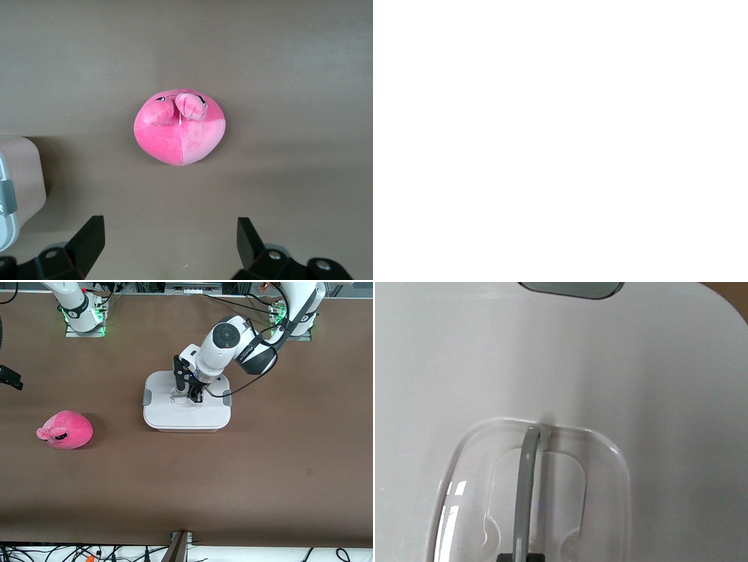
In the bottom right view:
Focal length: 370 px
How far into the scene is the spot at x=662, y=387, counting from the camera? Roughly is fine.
Along the camera's viewing axis, the spot at x=662, y=387 is 20 cm out.

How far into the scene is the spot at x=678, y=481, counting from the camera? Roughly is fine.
Along the camera's viewing axis, the spot at x=678, y=481 is 19 cm out.

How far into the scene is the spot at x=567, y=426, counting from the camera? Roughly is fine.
Along the camera's viewing axis, the spot at x=567, y=426 is 20 cm out.

